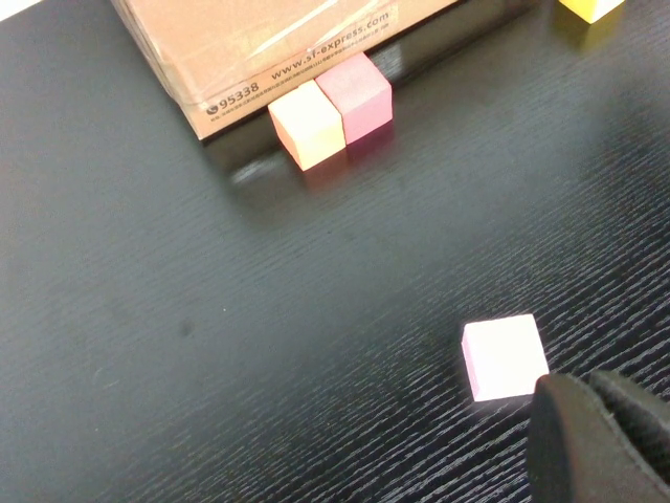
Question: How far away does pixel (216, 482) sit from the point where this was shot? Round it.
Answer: 0.35 meters

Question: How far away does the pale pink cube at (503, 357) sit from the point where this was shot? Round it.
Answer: 0.34 meters

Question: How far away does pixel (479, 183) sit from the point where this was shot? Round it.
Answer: 0.41 meters

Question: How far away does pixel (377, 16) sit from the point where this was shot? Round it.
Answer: 0.44 meters

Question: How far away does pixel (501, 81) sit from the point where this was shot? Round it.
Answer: 0.45 meters

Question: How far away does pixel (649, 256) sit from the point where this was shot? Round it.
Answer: 0.38 meters

